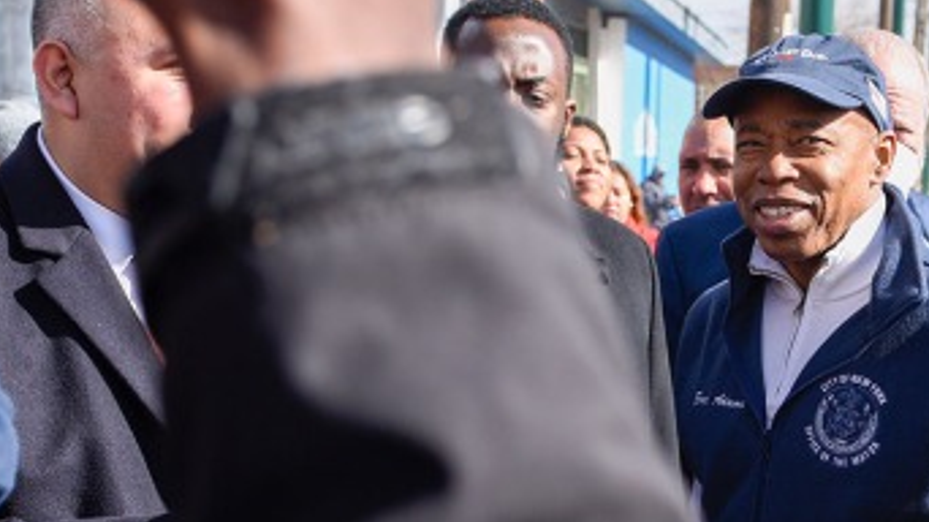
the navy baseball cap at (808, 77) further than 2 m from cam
yes
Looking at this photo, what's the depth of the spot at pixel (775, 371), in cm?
Roughly 317.5 cm from the viewpoint.
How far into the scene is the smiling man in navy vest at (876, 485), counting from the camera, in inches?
Depth: 118.3 in.
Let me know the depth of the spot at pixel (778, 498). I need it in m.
Around 3.062 m.
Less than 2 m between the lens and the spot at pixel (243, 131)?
yes
